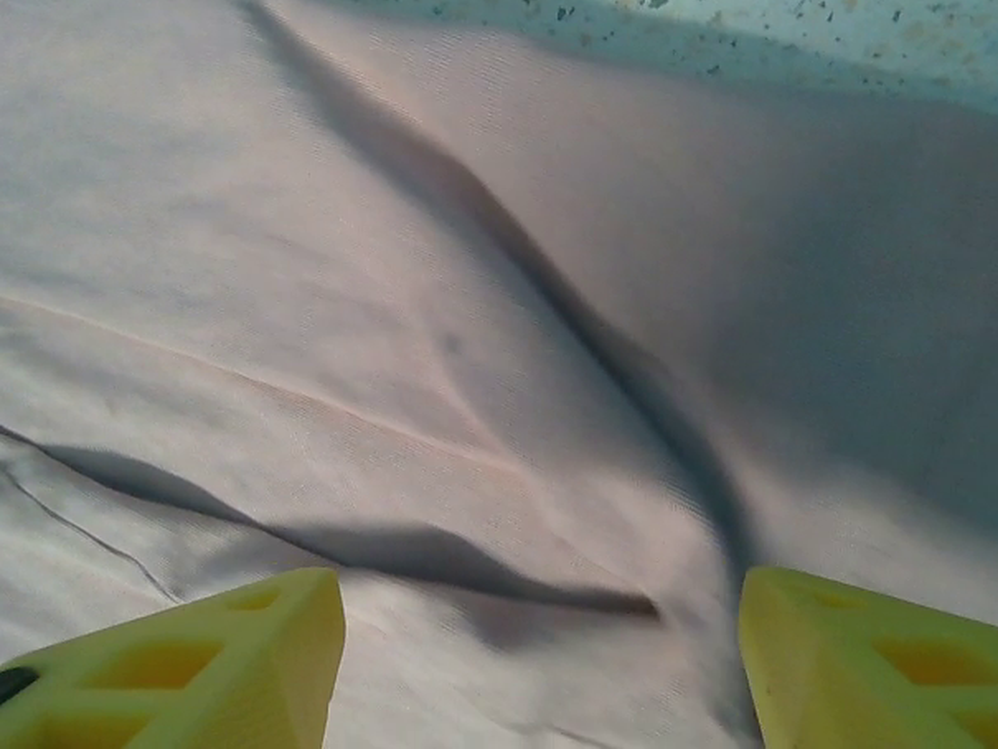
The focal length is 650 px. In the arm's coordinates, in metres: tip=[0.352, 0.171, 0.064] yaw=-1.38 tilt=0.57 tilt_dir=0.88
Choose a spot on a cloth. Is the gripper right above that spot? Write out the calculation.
Cloth: at (497, 327)
Going straight down, the gripper lands at: (628, 510)
Gap right in the picture ≈ -0.031 m
Gap up in the picture ≈ 0.041 m
Picture right, in the arm's axes = (cos(yaw), sin(yaw)) = (cos(-1.38), sin(-1.38)) = (0.190, -0.982)
Picture up, in the arm's axes = (-sin(yaw), cos(yaw)) = (0.982, 0.190)
Move = gap right * picture right + gap up * picture up = -0.031 * (0.190, -0.982) + 0.041 * (0.982, 0.190) = (0.034, 0.038) m
Target = tip + move = (0.352, 0.171) + (0.034, 0.038) = (0.386, 0.209) m
Distance to move = sqrt(0.034^2 + 0.038^2) = 0.051 m
Lined up (within 0.02 m)? 0.051 >= 0.02, so no
